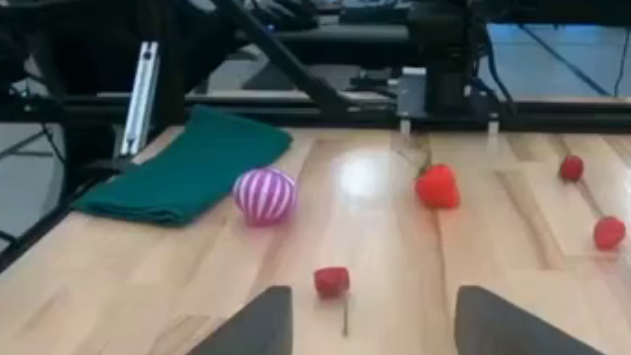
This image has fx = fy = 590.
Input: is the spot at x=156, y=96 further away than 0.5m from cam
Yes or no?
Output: yes
